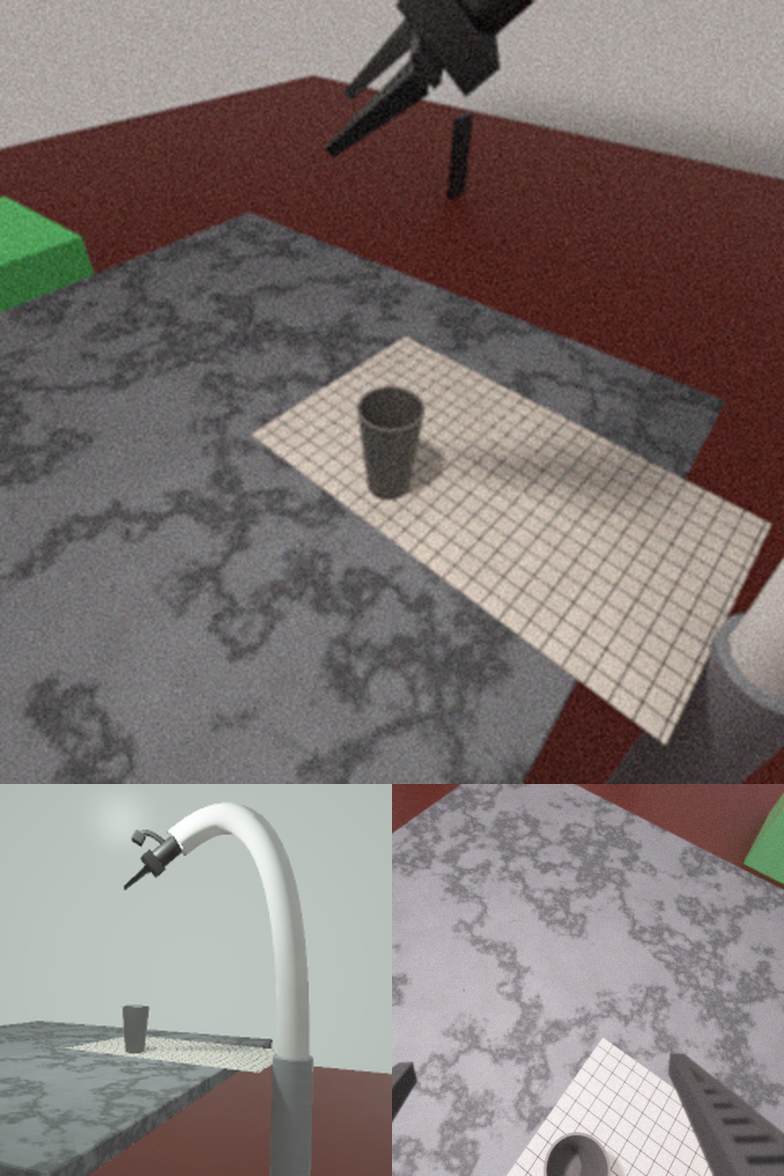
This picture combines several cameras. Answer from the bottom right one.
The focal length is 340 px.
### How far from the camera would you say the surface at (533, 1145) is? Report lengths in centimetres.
45.2 cm

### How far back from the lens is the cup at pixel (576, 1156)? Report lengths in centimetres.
45.2 cm

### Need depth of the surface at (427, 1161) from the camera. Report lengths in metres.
0.422 m

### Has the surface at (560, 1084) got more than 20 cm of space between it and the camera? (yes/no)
yes

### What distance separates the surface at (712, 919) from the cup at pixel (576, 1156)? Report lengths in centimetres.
49.5 cm

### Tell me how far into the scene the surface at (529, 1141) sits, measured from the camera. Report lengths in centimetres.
45.3 cm

